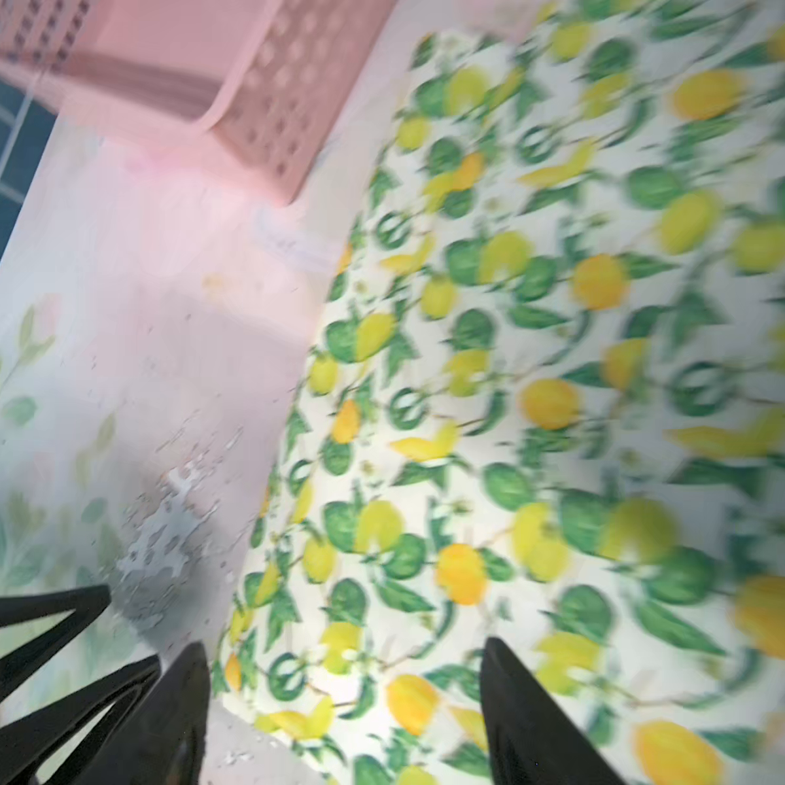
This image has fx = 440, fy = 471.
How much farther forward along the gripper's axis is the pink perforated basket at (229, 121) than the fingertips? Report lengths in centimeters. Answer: 19.6
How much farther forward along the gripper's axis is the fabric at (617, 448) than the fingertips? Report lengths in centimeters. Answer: 8.4
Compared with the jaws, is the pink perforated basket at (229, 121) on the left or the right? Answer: left
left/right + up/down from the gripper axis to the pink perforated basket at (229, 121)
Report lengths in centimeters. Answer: 5.1 to the left and 10.9 up
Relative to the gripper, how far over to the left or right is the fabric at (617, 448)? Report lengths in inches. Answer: 4.3 to the right
